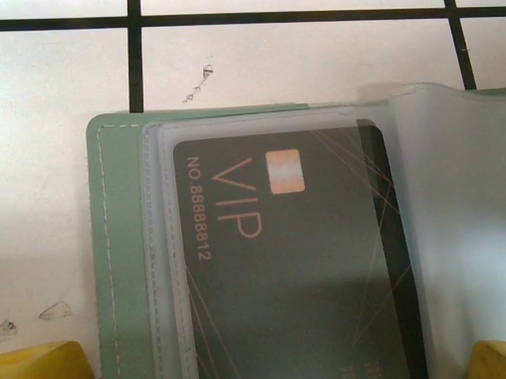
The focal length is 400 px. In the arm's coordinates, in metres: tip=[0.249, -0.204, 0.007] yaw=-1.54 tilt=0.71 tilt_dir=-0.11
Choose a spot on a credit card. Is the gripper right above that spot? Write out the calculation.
Credit card: pixel (291, 304)
Where the gripper would land: (275, 359)
Gap right in the image ≈ 0.003 m
Gap up in the image ≈ 0.012 m
Image right, in the arm's axes = (cos(yaw), sin(yaw)) = (cos(-1.54), sin(-1.54)) = (0.031, -1.000)
Image up, in the arm's axes = (-sin(yaw), cos(yaw)) = (1.000, 0.031)
Move = gap right × image right + gap up × image up = 0.003 × (0.031, -1.000) + 0.012 × (1.000, 0.031) = (0.012, -0.003) m
Goal = tip + move = (0.249, -0.204) + (0.012, -0.003) = (0.261, -0.207) m
Length of the move = √(0.012² + (-0.003)²) = 0.012 m
Lined up (within 0.02 m)? 0.012 < 0.02, so yes
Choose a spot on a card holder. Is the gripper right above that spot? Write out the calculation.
Card holder: pixel (117, 293)
Where the gripper would land: (275, 359)
Gap right in the image ≈ -0.038 m
Gap up in the image ≈ 0.015 m
Image right, in the arm's axes = (cos(yaw), sin(yaw)) = (cos(-1.54), sin(-1.54)) = (0.031, -1.000)
Image up, in the arm's axes = (-sin(yaw), cos(yaw)) = (1.000, 0.031)
Move = gap right × image right + gap up × image up = -0.038 × (0.031, -1.000) + 0.015 × (1.000, 0.031) = (0.014, 0.038) m
Goal = tip + move = (0.249, -0.204) + (0.014, 0.038) = (0.263, -0.166) m
Length of the move = √(0.014² + 0.038²) = 0.040 m
Lined up (within 0.02 m)? 0.040 ≥ 0.02, so no
